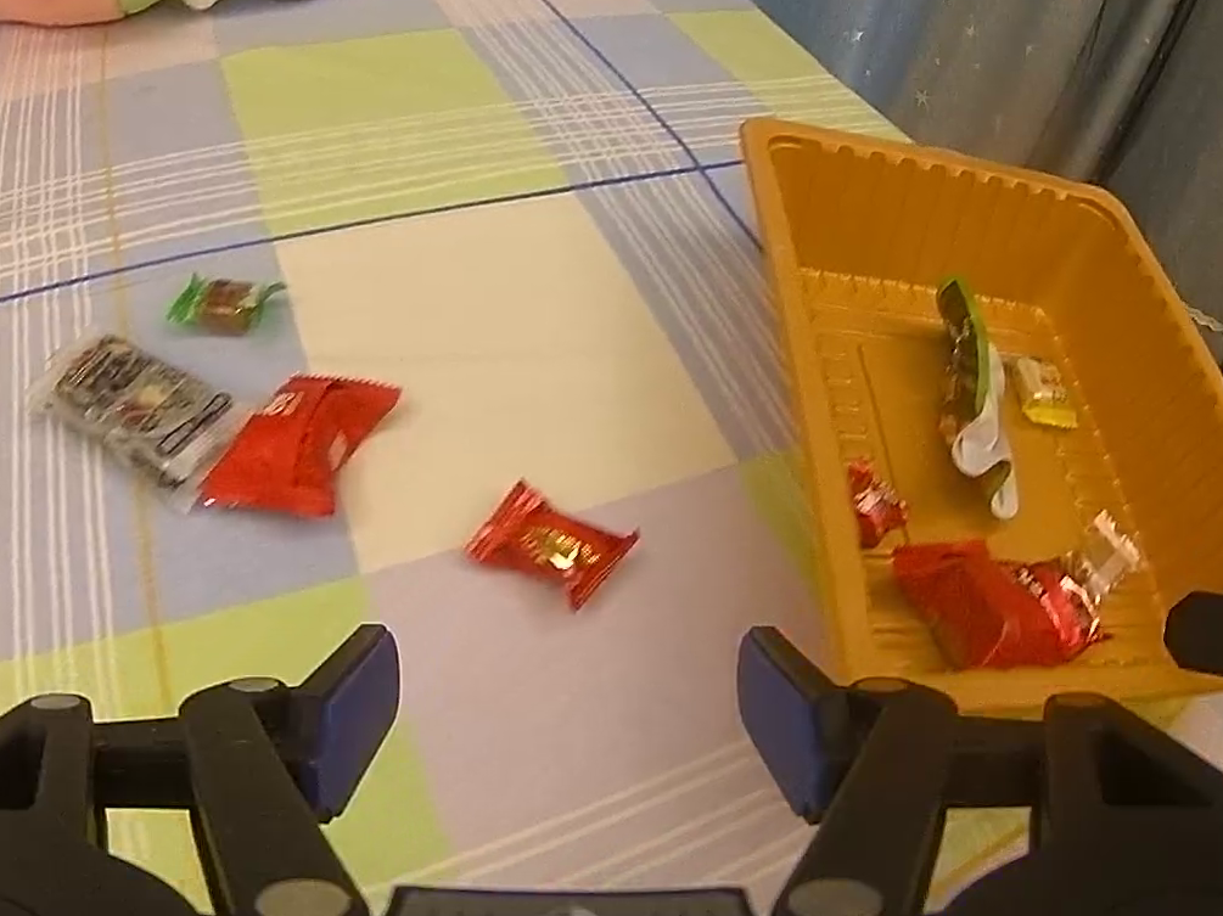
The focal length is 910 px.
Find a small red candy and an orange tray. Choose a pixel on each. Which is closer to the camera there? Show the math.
Small red candy: pixel (522, 534), depth ≈ 29.8 cm
Orange tray: pixel (868, 226), depth ≈ 40.7 cm
Comparison: 29.8 < 40.7
Closer to the camera: small red candy
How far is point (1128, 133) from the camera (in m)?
1.15
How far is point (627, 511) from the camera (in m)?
0.32
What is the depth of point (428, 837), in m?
0.24
